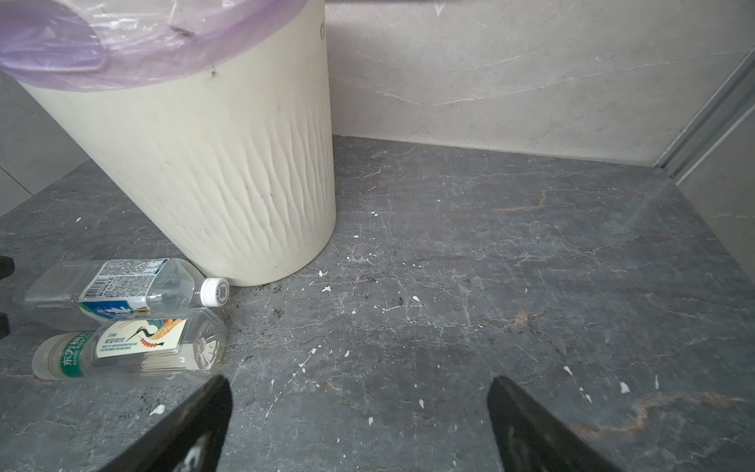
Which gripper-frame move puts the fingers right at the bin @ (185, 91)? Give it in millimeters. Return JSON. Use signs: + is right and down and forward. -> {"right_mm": -108, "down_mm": -89, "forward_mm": 127}
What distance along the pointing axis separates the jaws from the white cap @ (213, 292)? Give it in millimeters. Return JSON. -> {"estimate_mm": 171}
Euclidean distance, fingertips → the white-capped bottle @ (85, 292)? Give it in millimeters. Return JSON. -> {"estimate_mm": 333}
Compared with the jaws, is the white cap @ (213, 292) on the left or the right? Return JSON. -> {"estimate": "left"}
